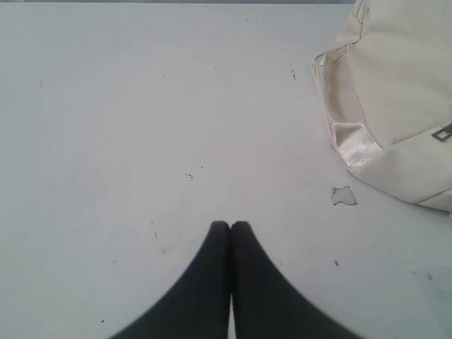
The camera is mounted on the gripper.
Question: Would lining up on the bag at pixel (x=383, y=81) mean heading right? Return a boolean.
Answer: True

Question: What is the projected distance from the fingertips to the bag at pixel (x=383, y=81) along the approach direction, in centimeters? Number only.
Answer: 26

